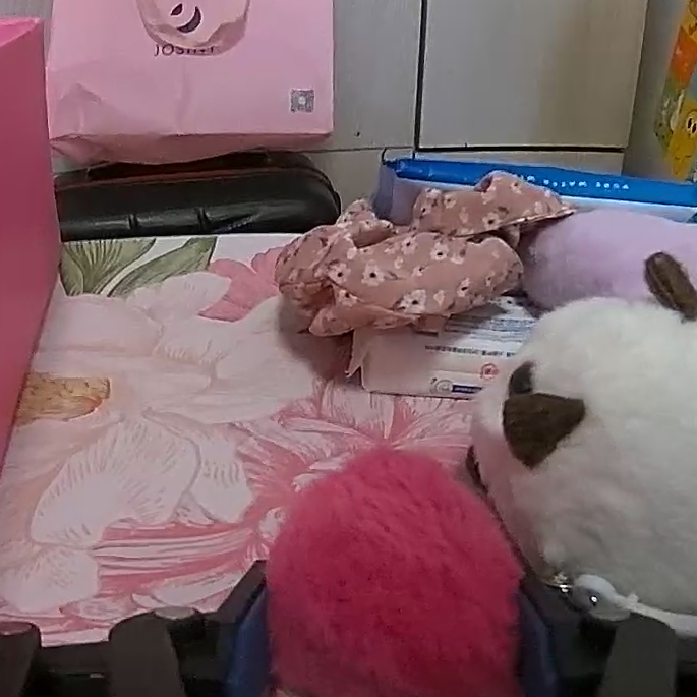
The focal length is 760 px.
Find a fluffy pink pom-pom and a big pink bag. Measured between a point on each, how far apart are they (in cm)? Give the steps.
Fluffy pink pom-pom: at (396, 571), depth ~ 12.8 cm
Big pink bag: at (186, 43), depth ~ 72.5 cm
Offset across the image ~ 46.3 cm
Depth offset = 72.5 - 12.8 = 59.7 cm
Straight-line distance = sqrt(offset across the image**2 + depth offset**2) = sqrt(46.3**2 + 59.7**2) = 75.5 cm
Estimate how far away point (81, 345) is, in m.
0.258
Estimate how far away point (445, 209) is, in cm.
22.8
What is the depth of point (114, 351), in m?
0.256
